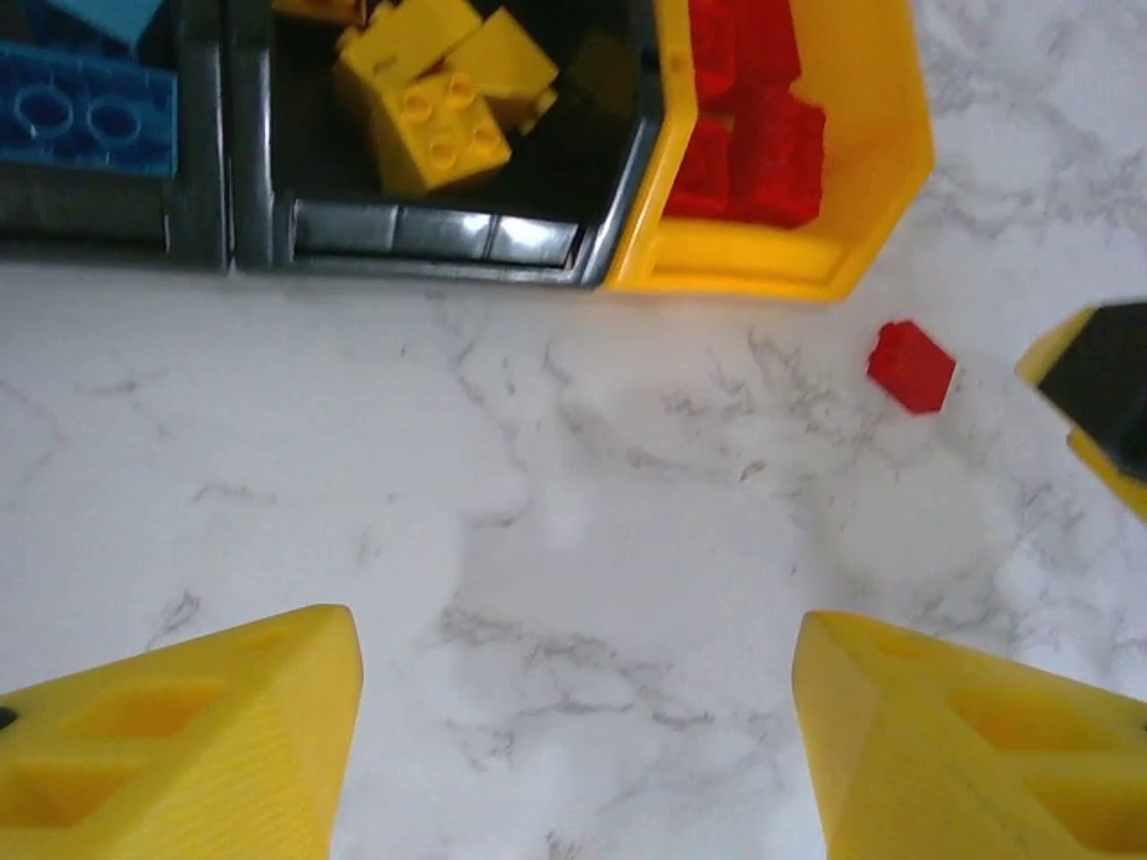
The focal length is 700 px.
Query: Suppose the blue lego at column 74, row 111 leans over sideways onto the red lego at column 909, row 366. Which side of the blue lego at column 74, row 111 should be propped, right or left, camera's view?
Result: Right.
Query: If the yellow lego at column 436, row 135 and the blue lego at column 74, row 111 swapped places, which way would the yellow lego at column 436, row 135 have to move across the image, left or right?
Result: Left.
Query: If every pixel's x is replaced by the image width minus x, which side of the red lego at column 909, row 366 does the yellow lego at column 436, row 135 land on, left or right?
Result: Right.
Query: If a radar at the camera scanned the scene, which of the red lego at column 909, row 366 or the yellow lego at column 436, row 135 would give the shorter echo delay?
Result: The yellow lego.
